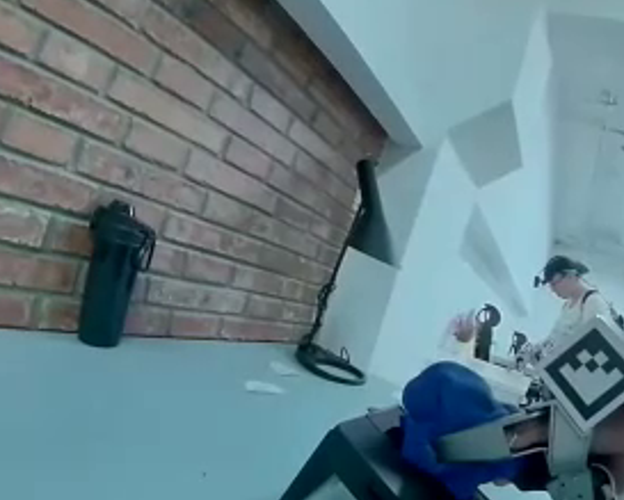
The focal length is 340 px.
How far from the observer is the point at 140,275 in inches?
25.00

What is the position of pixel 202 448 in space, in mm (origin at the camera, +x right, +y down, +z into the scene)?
(-126, 197, 334)

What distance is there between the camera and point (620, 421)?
0.156 meters

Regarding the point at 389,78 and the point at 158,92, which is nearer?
the point at 158,92

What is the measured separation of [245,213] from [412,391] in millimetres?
586

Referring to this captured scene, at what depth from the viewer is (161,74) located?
593 mm

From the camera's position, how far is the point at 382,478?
20.7 centimetres

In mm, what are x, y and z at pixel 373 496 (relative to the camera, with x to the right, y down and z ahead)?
(34, 177, 208)

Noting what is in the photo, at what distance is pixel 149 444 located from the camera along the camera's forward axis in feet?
1.045

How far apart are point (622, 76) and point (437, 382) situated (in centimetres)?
340.8

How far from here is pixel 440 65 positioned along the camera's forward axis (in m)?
0.910

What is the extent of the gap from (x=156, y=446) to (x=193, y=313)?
0.418m

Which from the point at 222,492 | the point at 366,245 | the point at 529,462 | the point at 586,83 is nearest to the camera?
the point at 529,462

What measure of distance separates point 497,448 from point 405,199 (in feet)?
2.842

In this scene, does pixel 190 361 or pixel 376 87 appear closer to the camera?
pixel 190 361

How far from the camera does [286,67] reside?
0.770 meters

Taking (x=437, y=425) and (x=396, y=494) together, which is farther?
(x=437, y=425)

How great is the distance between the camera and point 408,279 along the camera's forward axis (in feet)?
3.271

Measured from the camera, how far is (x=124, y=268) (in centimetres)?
54.7

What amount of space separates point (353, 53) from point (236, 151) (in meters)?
0.318

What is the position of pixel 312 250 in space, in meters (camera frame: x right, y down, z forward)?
(-0.001, 0.000, 0.957)

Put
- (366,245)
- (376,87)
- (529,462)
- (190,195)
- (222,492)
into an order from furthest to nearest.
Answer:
1. (376,87)
2. (366,245)
3. (190,195)
4. (222,492)
5. (529,462)

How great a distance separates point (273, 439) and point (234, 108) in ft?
1.970
